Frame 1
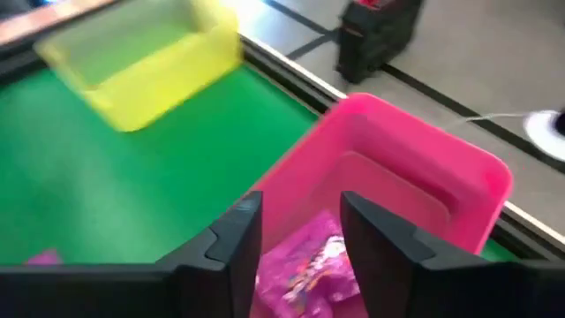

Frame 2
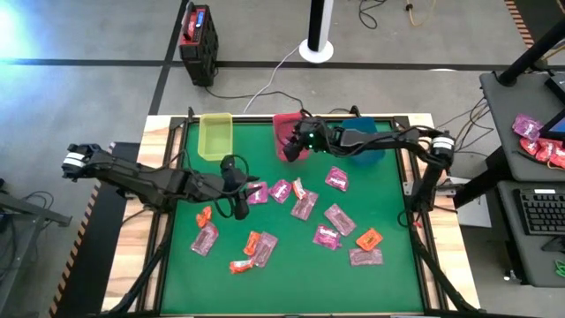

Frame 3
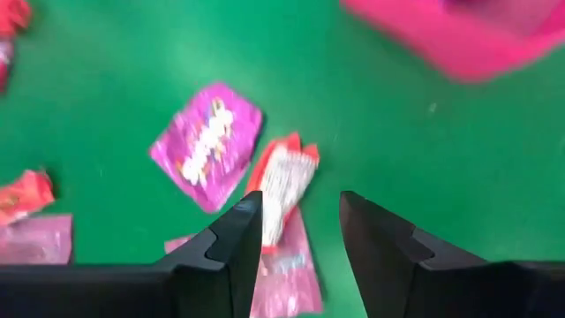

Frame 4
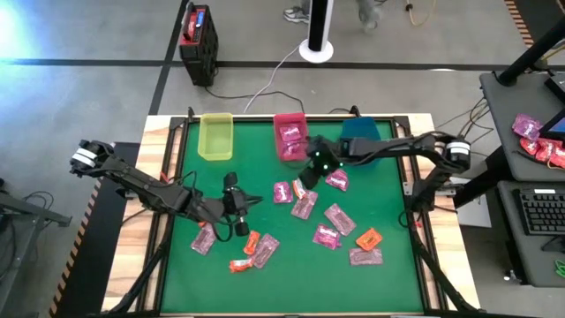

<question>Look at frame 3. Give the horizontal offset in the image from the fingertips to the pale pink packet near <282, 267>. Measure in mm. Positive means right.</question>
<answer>-11</answer>
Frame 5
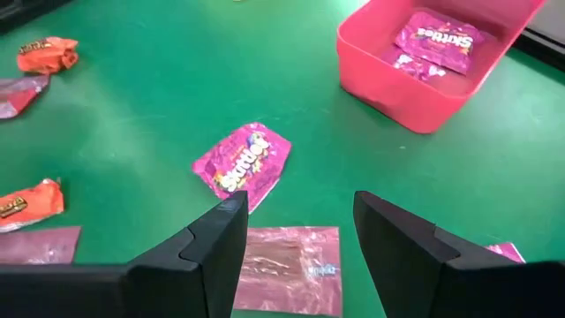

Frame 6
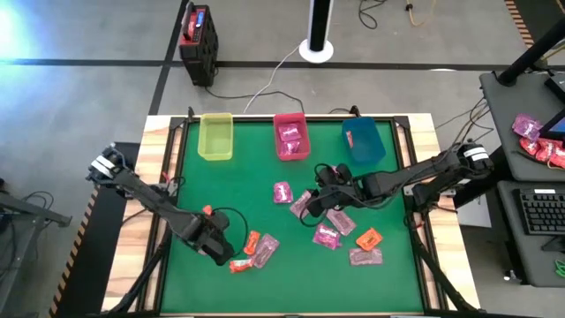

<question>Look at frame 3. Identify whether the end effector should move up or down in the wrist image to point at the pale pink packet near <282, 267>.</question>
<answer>down</answer>
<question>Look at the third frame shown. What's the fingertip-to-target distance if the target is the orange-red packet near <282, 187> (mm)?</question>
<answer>67</answer>
